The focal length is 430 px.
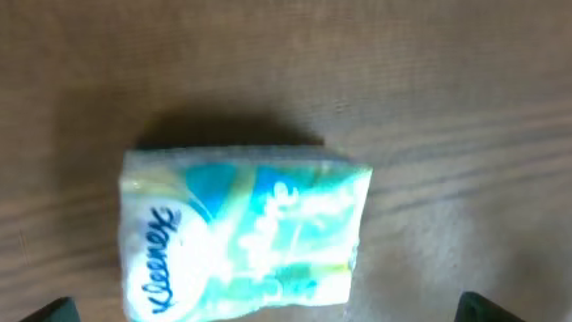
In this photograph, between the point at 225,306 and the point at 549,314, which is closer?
the point at 225,306

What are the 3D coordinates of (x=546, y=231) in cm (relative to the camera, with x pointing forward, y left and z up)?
(21.7, -13.1, -3.5)

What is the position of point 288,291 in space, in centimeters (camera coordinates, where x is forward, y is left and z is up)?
(13.9, -0.1, -4.3)

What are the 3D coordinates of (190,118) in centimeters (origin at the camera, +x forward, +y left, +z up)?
(14.3, 3.2, 1.4)

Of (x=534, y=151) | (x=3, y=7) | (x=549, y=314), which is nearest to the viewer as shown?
(x=3, y=7)

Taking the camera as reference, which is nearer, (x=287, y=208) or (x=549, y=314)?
(x=287, y=208)

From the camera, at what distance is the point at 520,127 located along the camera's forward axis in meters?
0.195

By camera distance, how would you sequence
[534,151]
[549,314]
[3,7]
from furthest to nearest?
[549,314]
[534,151]
[3,7]

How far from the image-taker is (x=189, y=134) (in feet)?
0.472

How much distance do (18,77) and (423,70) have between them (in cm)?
14.2

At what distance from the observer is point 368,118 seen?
0.167 m

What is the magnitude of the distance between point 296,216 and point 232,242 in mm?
21

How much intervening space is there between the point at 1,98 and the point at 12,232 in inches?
1.67

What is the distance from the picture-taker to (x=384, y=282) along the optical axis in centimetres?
18.8

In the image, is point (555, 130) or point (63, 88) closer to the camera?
point (63, 88)

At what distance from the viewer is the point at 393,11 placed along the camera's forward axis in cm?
16.0

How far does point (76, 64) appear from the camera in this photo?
0.127 m

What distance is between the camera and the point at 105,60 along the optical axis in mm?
130

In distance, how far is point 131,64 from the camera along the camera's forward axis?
0.133m

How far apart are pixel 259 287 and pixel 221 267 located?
0.016m

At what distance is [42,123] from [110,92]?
0.074 ft

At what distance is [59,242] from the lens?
0.137 m

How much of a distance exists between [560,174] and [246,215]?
0.170 m
